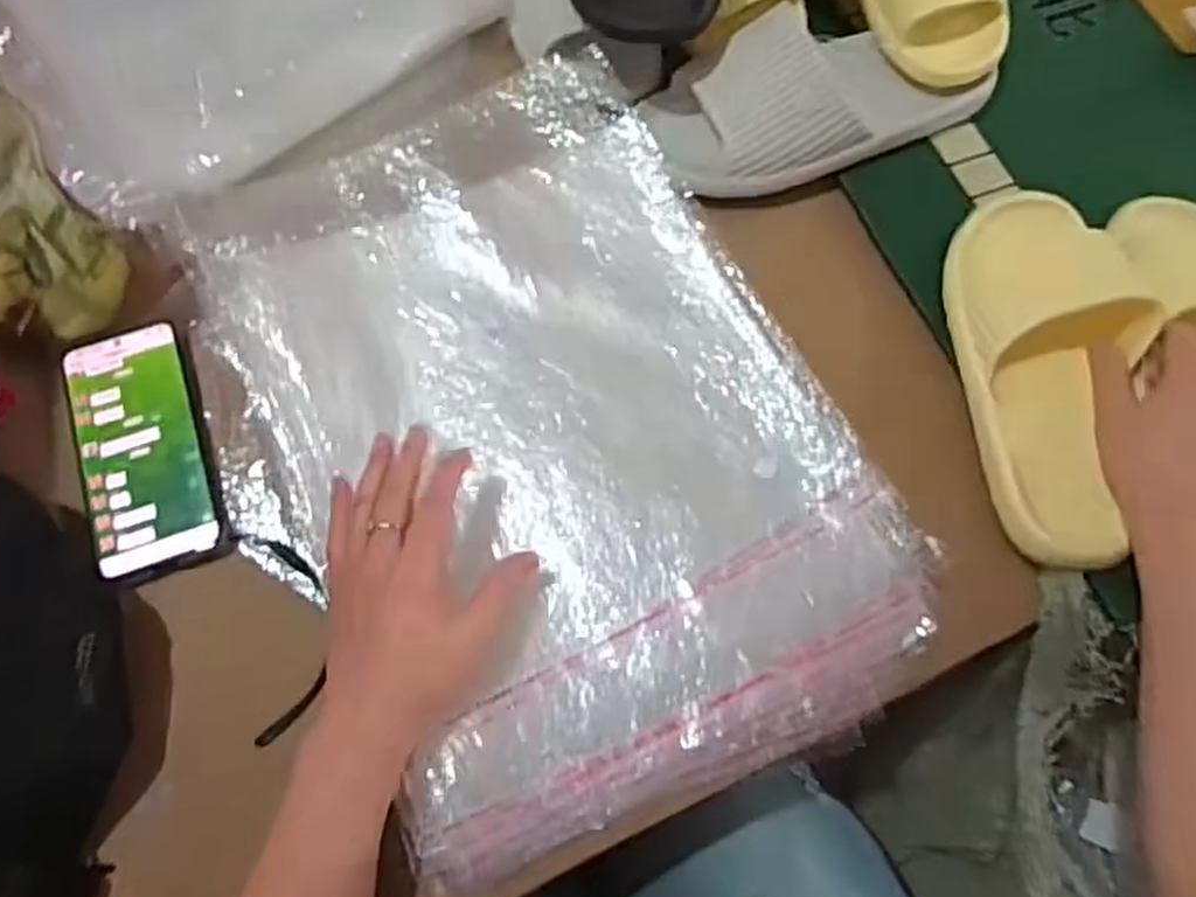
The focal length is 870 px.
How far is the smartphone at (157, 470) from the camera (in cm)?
54.3
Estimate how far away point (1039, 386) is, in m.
0.52
